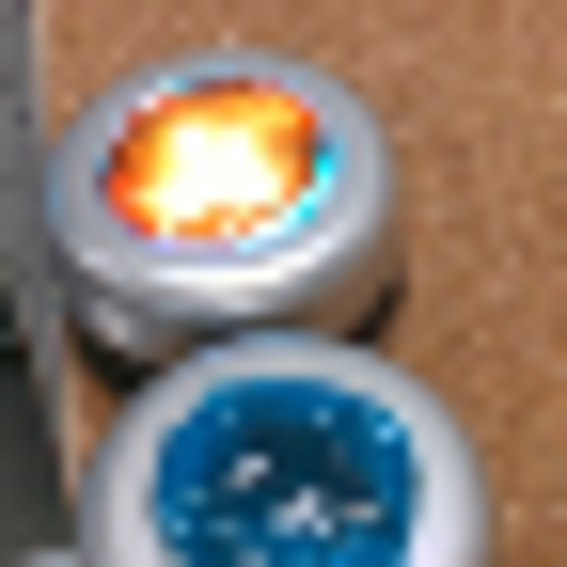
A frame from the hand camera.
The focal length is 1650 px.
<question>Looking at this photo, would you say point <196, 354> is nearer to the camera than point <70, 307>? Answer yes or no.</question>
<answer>yes</answer>
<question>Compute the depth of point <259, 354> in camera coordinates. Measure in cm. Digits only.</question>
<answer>27.9</answer>
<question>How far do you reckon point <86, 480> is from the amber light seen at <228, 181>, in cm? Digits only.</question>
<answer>6.7</answer>
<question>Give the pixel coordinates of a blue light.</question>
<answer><291, 527></answer>
